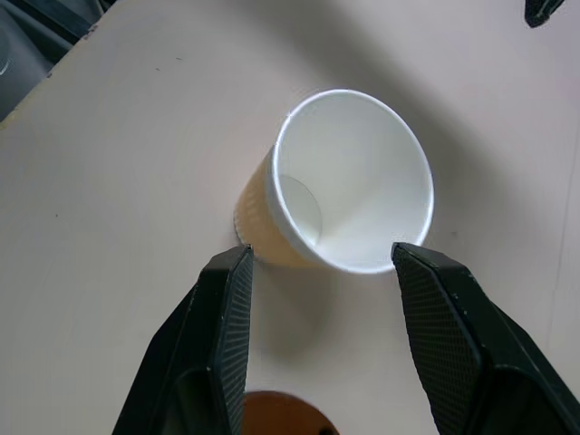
Give the pixel coordinates of the loose cup. (349, 182)
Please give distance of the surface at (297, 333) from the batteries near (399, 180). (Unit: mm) I can't find the batteries in this picture.
Depth estimate for the surface at (552, 282), please. (Unit: mm) Around 307 mm.
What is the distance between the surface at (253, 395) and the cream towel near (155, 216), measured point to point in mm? I can't find the cream towel in this picture.
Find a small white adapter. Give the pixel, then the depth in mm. I can't see the small white adapter here.
Please tell me whether the surface at (221, 137) or the surface at (452, 410) is farther from the camera. The surface at (221, 137).
